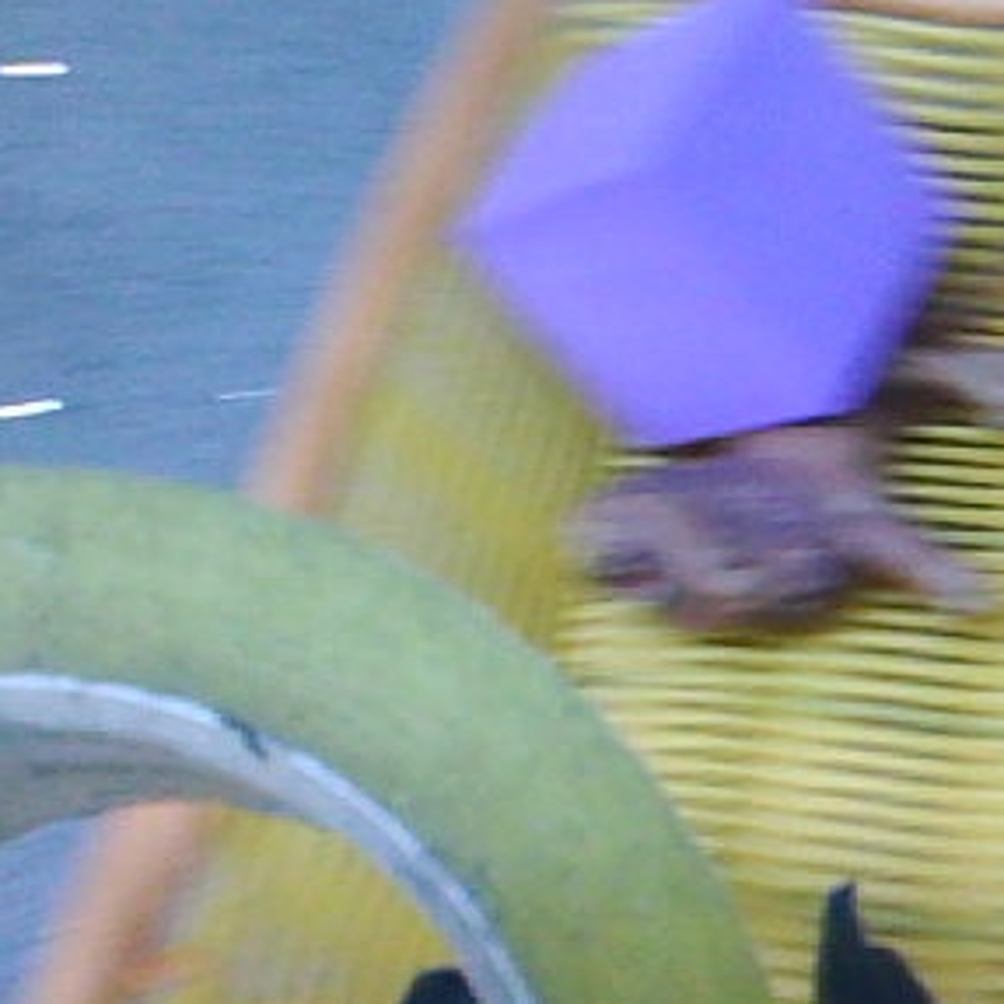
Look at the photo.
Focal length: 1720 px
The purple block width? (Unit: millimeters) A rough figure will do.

About 79 millimeters.

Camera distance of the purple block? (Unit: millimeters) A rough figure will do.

About 319 millimeters.

